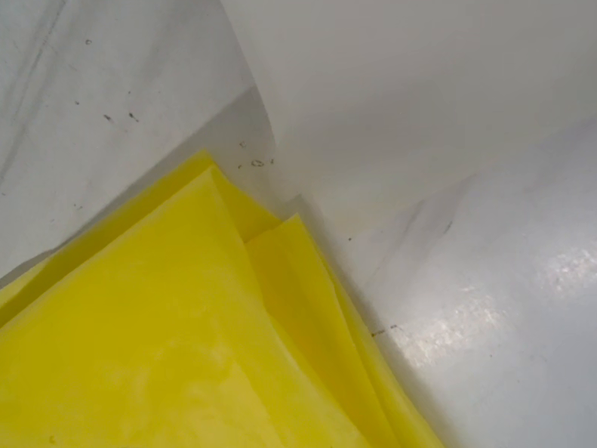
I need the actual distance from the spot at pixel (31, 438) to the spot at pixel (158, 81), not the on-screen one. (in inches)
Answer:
approx. 5.4 inches
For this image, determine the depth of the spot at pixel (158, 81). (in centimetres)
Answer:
approx. 16.8 centimetres
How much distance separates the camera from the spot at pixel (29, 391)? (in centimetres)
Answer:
approx. 19.9 centimetres
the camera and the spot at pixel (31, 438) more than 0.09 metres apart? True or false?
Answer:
true
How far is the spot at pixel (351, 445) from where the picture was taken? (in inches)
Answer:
approx. 6.8 inches
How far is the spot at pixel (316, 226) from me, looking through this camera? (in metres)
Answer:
approx. 0.168 metres
